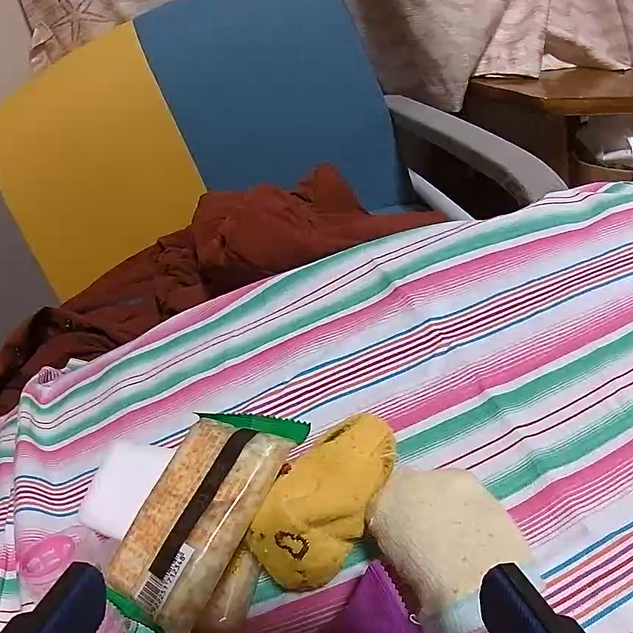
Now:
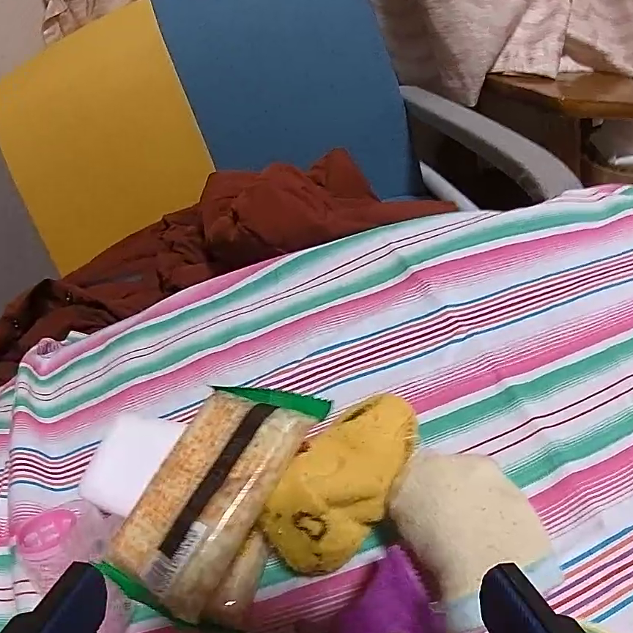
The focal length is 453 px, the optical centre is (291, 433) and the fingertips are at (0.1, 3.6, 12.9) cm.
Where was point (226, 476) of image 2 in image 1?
[210, 500]
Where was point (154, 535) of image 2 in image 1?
[146, 558]
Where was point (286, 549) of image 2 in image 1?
[272, 567]
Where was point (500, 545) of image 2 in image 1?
[474, 558]
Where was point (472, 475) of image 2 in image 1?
[448, 490]
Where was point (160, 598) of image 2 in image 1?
[154, 617]
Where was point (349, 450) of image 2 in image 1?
[326, 471]
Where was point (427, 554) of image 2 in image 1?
[404, 569]
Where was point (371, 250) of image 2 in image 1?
[355, 267]
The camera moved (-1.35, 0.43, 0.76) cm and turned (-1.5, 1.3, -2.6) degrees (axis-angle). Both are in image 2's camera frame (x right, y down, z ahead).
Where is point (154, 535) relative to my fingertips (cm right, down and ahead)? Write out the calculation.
Match in image 1: (146, 558)
Lens distortion: too large to triangulate
Estimated depth ≈ 17.3 cm
Right of the camera ≈ -5.5 cm
Down from the camera ≈ 4.1 cm
From the fingertips = (right, down, depth) - fingertips = (-5.5, 4.1, 17.3) - (0.1, 3.6, 12.9) = (-5.6, 0.5, 4.4) cm
Would the fingertips close on that exact spot? no
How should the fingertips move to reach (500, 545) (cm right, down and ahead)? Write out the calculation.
Match in image 1: (474, 558)
Lens distortion: too large to triangulate
Estimated depth ≈ 15.0 cm
Right of the camera ≈ 7.7 cm
Down from the camera ≈ 4.1 cm
From the fingertips = (right, down, depth) - fingertips = (7.7, 4.1, 15.0) - (0.1, 3.6, 12.9) = (7.6, 0.5, 2.1) cm
Would the fingertips close on that exact spot? no
